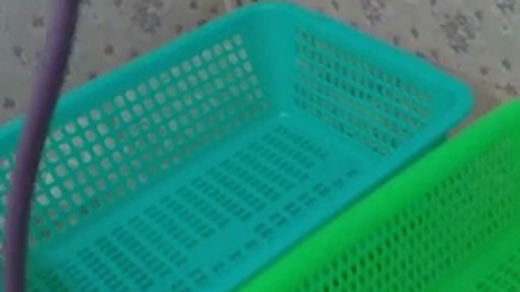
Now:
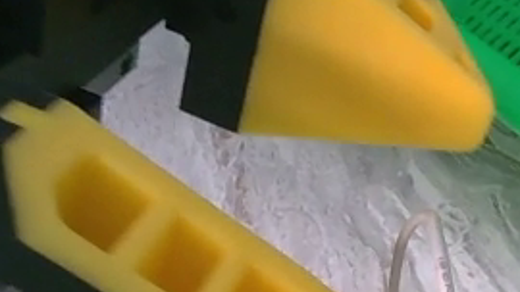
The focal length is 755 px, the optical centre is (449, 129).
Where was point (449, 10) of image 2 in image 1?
out of view
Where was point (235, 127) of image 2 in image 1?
out of view
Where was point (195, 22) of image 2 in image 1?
moved
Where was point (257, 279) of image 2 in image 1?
out of view
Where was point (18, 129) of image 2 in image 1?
out of view
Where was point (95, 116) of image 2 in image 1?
out of view
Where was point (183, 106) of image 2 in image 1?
out of view
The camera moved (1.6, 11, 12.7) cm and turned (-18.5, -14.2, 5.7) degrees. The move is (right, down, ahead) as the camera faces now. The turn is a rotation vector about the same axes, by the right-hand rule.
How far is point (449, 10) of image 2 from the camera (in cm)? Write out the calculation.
In image 1: out of view, so can't triangulate
Depth ≈ 36.7 cm
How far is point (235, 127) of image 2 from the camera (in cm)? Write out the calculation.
In image 1: out of view, so can't triangulate
Depth ≈ 18.6 cm
